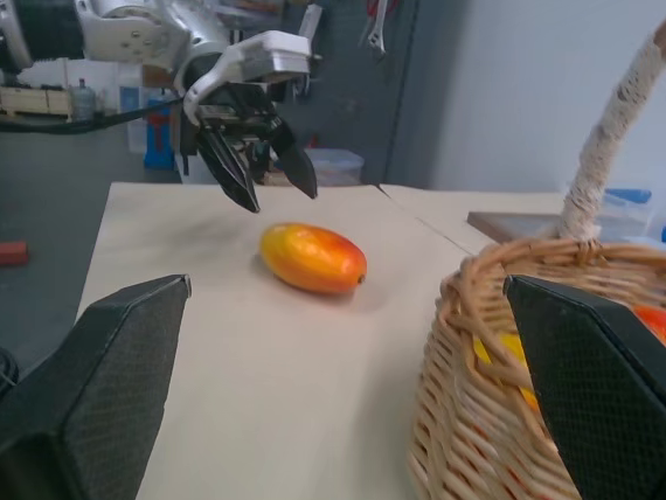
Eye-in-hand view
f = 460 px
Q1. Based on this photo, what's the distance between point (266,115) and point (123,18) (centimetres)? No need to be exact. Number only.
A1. 12

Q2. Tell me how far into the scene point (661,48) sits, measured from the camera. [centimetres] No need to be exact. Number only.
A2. 21

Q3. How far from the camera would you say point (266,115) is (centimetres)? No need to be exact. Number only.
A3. 37

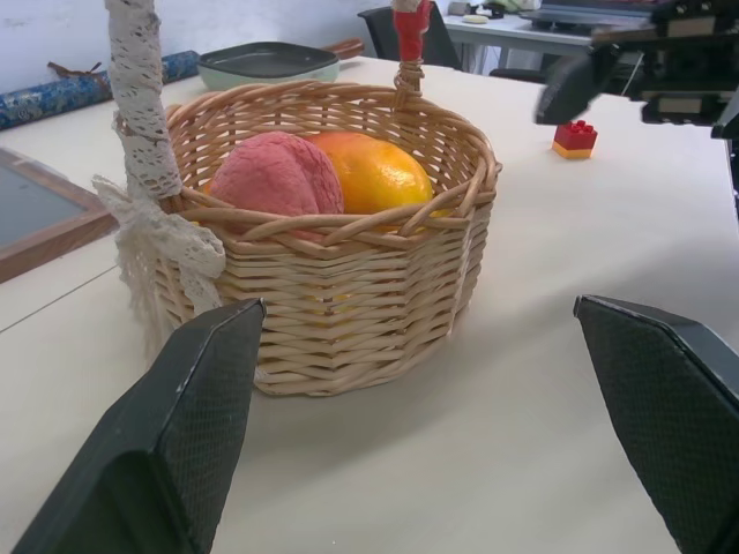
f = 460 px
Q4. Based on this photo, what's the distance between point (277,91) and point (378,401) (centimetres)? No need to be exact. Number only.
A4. 21

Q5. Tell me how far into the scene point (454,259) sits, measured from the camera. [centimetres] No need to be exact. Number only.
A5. 20

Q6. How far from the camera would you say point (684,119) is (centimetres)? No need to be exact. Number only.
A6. 21

